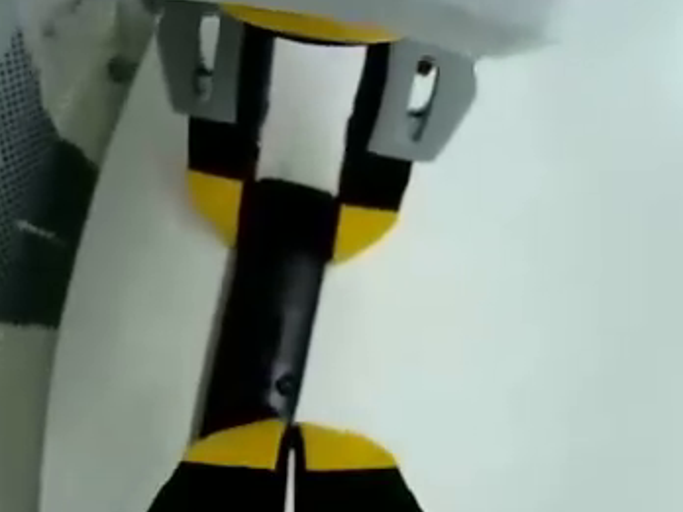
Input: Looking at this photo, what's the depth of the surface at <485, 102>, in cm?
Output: about 22.3 cm
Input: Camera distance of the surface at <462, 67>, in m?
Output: about 0.108 m
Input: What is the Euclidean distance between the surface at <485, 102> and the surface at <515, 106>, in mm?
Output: about 22 mm
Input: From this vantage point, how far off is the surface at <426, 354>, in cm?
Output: about 19.6 cm
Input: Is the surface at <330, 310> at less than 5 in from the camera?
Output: no
